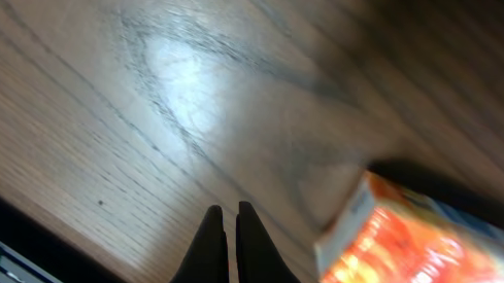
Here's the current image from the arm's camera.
The axial distance from the jaws to the orange carton at (405, 248) is 1 inch.
Compared with the fingertips, the orange carton at (405, 248) sits off to the side by 3 inches right.
